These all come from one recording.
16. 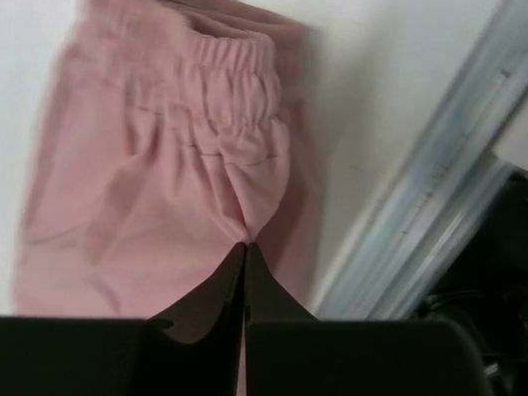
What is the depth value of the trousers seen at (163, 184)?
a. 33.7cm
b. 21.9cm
b. 21.9cm
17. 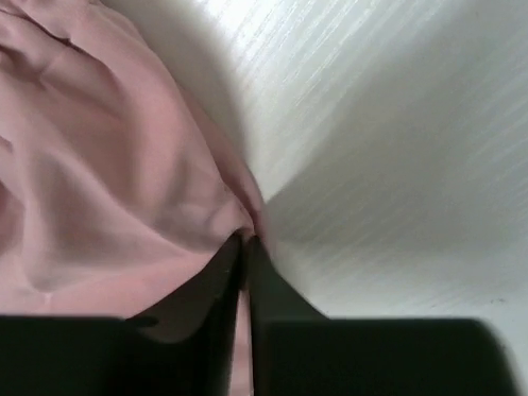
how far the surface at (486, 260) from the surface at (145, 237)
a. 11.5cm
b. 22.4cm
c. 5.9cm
a. 11.5cm
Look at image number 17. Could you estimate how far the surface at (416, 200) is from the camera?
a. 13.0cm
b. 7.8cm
a. 13.0cm
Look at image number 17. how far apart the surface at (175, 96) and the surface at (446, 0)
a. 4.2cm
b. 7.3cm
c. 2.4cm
b. 7.3cm
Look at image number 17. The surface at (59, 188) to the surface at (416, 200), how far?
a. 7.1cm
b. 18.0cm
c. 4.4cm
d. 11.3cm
d. 11.3cm
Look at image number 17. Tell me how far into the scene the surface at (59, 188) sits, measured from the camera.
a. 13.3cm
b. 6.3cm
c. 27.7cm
a. 13.3cm
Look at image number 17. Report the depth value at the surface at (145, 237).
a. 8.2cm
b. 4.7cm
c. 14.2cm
c. 14.2cm
